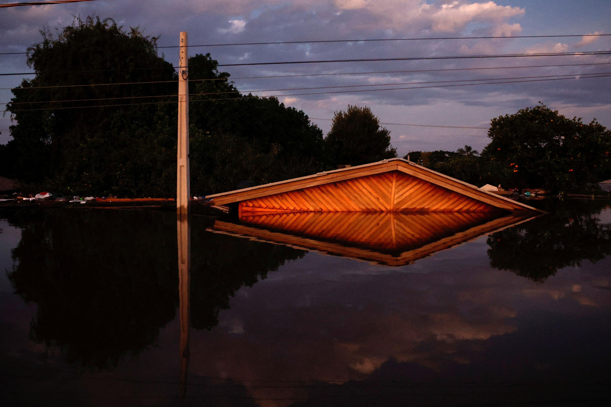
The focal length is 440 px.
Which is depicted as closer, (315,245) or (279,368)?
(279,368)

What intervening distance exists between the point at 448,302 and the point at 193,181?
2099cm

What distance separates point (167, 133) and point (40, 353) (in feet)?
79.6

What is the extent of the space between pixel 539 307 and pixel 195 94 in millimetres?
27351

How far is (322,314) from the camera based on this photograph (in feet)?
17.6

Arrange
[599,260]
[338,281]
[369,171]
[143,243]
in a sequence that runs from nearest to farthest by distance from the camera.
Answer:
[338,281] < [599,260] < [143,243] < [369,171]

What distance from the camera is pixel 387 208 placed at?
16470mm

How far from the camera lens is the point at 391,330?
4.80m

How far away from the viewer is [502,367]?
3882 mm

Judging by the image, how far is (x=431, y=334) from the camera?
4.68 meters

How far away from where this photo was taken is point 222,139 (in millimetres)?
26098

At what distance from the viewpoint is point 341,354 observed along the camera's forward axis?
13.7 ft

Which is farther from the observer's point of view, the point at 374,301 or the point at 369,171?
the point at 369,171

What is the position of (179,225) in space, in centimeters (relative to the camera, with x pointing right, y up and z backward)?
(-395, -68, -1399)

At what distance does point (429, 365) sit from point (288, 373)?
124 centimetres

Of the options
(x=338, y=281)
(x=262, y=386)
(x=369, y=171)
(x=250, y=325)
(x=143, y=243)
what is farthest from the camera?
(x=369, y=171)

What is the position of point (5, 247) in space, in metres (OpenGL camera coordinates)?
(-6.85, -1.00, -10.24)

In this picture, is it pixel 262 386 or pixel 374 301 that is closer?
pixel 262 386

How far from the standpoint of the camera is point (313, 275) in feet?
24.1

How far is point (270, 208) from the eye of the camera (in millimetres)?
16587

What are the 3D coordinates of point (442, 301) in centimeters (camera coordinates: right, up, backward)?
(179, -128, -584)

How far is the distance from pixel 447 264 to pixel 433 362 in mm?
4375

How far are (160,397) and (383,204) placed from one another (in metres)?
13.6
